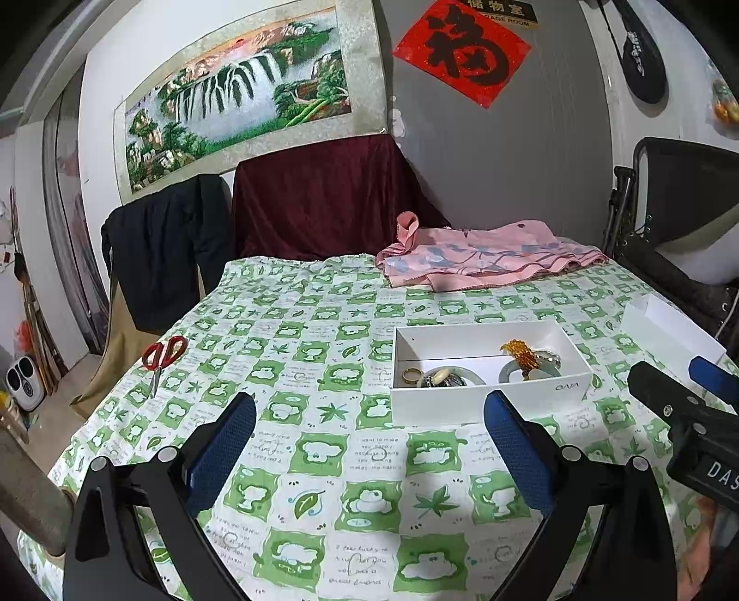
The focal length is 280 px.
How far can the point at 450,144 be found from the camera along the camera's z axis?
0.705 metres

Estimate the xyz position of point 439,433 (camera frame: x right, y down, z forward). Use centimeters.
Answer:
(5.9, 10.1, 22.4)

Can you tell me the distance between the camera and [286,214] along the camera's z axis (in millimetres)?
649

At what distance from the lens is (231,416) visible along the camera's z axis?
3.37 inches

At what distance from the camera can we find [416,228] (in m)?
0.616

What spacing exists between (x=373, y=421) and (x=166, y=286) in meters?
0.869

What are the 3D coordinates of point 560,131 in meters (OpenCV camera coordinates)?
(0.598, -0.580, 0.609)

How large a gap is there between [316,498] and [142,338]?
987 millimetres

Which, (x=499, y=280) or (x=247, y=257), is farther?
(x=247, y=257)

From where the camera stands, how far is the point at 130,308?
740 millimetres

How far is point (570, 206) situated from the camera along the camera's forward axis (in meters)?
0.719

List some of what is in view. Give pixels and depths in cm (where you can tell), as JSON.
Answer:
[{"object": "amber bead string", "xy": [522, 353]}, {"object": "white box", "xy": [440, 406], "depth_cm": 21.9}, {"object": "gold ring", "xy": [410, 375]}, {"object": "pink floral cloth", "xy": [485, 257], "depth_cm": 53.0}]

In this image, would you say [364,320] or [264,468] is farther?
[364,320]

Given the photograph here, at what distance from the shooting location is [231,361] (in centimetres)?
34.4

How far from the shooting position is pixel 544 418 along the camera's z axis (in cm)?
21.3

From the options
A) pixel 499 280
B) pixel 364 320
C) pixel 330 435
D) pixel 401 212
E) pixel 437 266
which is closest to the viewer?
pixel 330 435

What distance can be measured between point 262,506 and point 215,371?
210 millimetres

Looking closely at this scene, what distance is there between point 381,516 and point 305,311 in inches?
13.35
